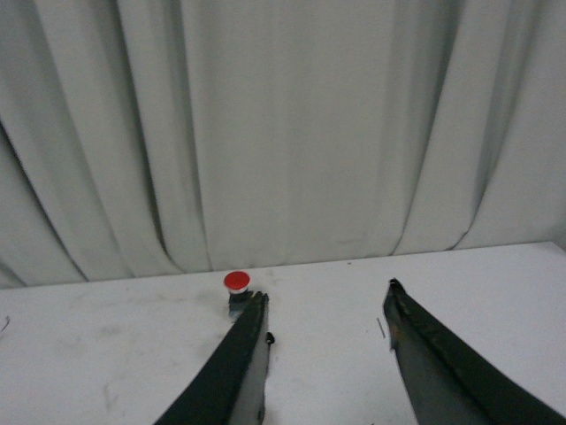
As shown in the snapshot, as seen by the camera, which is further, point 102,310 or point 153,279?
point 153,279

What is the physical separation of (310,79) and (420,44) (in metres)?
0.146

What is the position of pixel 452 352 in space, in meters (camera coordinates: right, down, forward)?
(0.035, 0.028, 0.073)

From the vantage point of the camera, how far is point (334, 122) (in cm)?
47.6

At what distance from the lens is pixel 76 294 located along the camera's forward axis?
60.7cm

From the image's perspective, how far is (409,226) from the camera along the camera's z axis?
595 mm

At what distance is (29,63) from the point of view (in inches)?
16.30

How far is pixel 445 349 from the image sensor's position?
0.243 feet

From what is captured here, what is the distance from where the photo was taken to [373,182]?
1.761ft

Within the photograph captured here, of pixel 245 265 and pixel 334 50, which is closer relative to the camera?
pixel 334 50

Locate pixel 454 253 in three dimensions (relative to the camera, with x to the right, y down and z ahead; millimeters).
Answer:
(317, 68, 652)

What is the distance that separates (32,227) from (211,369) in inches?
23.98

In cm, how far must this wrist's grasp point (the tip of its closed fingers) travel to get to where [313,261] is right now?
53.8

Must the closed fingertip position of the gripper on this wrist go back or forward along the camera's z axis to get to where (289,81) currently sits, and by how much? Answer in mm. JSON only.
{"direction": "forward", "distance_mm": 338}

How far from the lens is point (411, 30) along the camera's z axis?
0.426 m

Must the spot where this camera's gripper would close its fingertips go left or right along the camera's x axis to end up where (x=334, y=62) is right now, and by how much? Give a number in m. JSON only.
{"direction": "right", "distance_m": 0.055}

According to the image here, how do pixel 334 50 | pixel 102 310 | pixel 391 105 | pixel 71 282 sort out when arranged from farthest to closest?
pixel 71 282 → pixel 102 310 → pixel 391 105 → pixel 334 50

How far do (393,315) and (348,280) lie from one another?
526 mm

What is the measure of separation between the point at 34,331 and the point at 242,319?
60.7 centimetres

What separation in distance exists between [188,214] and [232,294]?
14.2cm

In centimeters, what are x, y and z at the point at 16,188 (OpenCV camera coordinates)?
(-39.0, -4.2, 50.9)

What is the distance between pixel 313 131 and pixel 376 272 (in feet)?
0.926

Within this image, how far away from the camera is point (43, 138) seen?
466 millimetres

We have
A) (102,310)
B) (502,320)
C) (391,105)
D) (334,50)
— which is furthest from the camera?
(102,310)

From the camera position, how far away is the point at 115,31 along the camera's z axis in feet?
1.302

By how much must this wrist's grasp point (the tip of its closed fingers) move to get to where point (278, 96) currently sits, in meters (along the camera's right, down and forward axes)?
(-0.015, -0.176, 0.347)

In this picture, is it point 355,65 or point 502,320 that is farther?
point 502,320
